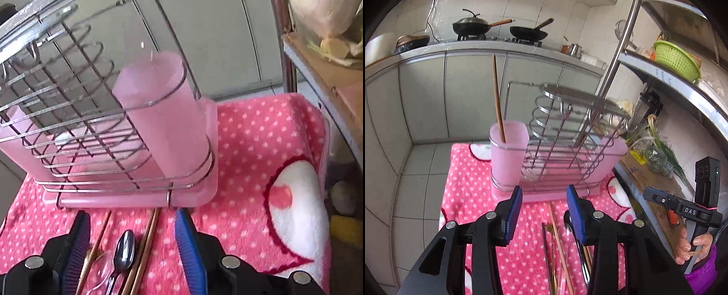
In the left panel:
(1) As seen in the photo, which lies farther from the camera: the pink cloth located at (x=252, y=144) or the cupboard doors located at (x=195, y=19)?
Solution: the cupboard doors
(2) Looking at this photo, what's the depth of the spot at (x=297, y=108)?
Solution: 33.5 cm
(3) Which is closer: the spot at (x=335, y=156), the spot at (x=249, y=103)?
Solution: the spot at (x=249, y=103)
(4) Distance of the spot at (x=249, y=52) from the lens?
Solution: 98.8 cm
(5) Could you estimate how far the spot at (x=232, y=49) is from the camera?
Solution: 97.9 cm
(6) Could you work out the distance between the cupboard doors located at (x=195, y=19) and the spot at (x=249, y=103)?
Solution: 67.4 cm
(7) What distance separates the spot at (x=255, y=22) from the camera?
Solution: 88.6 cm
